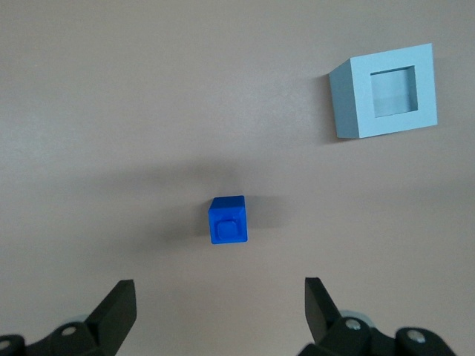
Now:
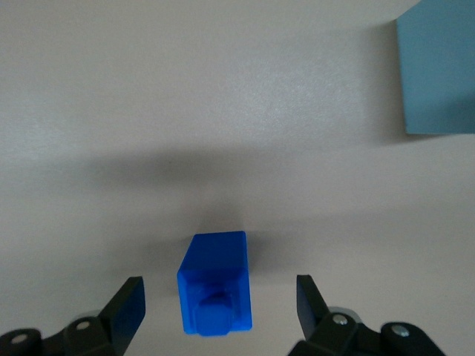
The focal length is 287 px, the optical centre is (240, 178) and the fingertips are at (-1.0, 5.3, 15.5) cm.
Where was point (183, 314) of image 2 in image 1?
[211, 231]
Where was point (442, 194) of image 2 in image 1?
[362, 173]
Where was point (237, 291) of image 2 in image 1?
[239, 220]
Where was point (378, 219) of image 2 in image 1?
[325, 188]
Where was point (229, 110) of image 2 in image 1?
[235, 124]
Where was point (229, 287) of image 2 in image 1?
[235, 216]
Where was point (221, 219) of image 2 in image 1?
[229, 188]
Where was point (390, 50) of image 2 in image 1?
[327, 90]
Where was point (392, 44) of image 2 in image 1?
[327, 87]
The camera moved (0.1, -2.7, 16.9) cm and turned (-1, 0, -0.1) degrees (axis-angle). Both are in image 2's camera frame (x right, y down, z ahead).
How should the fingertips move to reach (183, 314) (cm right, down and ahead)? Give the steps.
Same point in image 1: (211, 231)
Lens distortion: small
Without the rotation = (211, 231) rotated by (1, 0, 0.1) degrees = (211, 226)
Parallax in y = 226 − 314 = -88 px
Pixels from centre = 226 − 178 = 48 px
Depth = (focal length × move down − pixels from centre × move ahead) / parallax = (287 × (-2.7) − 48 × 16.9) / (-88) = (-774.9 − 811.2) / (-88) = -1586.1 / (-88) = 18.0 cm
Right of the camera = (x − centre x) × depth / focal length = (183 − 240) × 18.0 / 287 = -3.6 cm
Down from the camera = (y − centre y) × depth / focal length = (314 − 178) × 18.0 / 287 = 8.5 cm
From the fingertips = (right, down, depth) − fingertips = (-3.6, 8.5, 18.0) − (-1.0, 5.3, 15.5) = (-2.6, 3.2, 2.5) cm
Between the fingers? no
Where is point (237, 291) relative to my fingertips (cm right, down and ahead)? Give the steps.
Same point in image 1: (239, 220)
Lens distortion: small
Without the rotation = (239, 220) rotated by (1, 0, 0.1) degrees = (239, 215)
Parallax in y = 215 − 291 = -76 px
Pixels from centre = 215 − 178 = 37 px
Depth = (focal length × move down − pixels from centre × move ahead) / parallax = (287 × (-2.7) − 37 × 16.9) / (-76) = (-774.9 − 625.3) / (-76) = -1400.2 / (-76) = 18.4 cm
Right of the camera = (x − centre x) × depth / focal length = (237 − 240) × 18.4 / 287 = -0.2 cm
Down from the camera = (y − centre y) × depth / focal length = (291 − 178) × 18.4 / 287 = 7.2 cm
From the fingertips = (right, down, depth) − fingertips = (-0.2, 7.2, 18.4) − (-1.0, 5.3, 15.5) = (0.8, 1.9, 2.9) cm
Between the fingers? no
